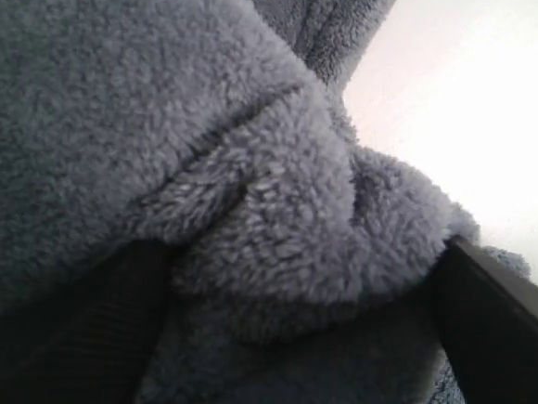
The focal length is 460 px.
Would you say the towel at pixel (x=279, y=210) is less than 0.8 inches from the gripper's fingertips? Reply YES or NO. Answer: NO
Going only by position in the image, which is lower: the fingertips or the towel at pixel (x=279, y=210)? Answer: the fingertips
